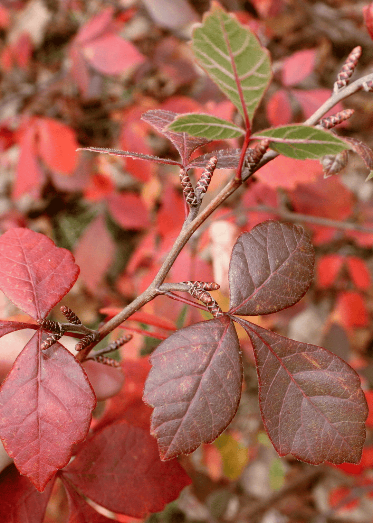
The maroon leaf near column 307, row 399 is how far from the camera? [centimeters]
11.1 cm
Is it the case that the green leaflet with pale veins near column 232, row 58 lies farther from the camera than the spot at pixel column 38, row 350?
no
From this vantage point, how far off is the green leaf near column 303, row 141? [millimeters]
97 mm
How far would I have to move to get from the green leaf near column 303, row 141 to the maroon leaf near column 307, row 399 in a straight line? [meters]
0.056 m
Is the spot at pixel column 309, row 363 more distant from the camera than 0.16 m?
no
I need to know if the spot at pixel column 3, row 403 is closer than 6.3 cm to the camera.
no
